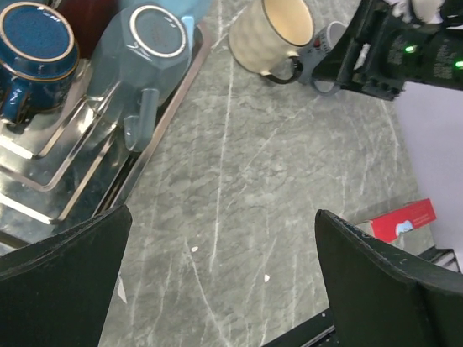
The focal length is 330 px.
The real-world width of the grey-blue mug located at <140, 60> is close to 7.3 cm.
Of the pair the metal tray located at <49, 173> and the dark blue mug located at <32, 44>, the one farther out is the metal tray.
